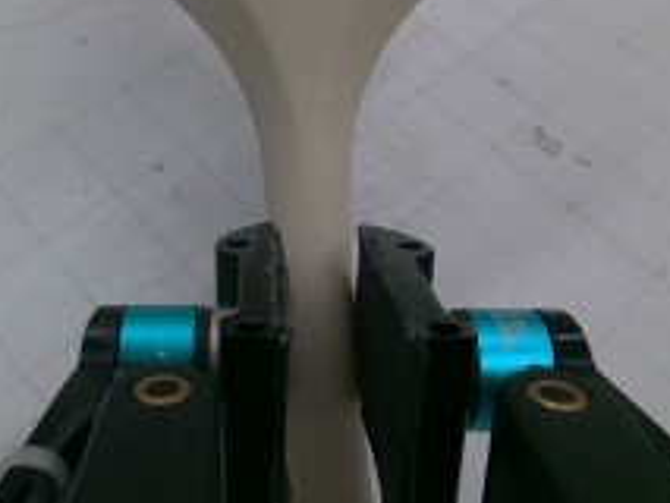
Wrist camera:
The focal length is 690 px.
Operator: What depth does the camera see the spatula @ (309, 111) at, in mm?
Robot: 104 mm
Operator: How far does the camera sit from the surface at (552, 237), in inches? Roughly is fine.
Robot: 6 in
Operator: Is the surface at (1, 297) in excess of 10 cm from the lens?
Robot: yes
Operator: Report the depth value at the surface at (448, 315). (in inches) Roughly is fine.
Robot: 3 in
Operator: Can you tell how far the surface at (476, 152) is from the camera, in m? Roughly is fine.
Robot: 0.17 m
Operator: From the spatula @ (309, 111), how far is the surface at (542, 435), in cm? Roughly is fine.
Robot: 6 cm
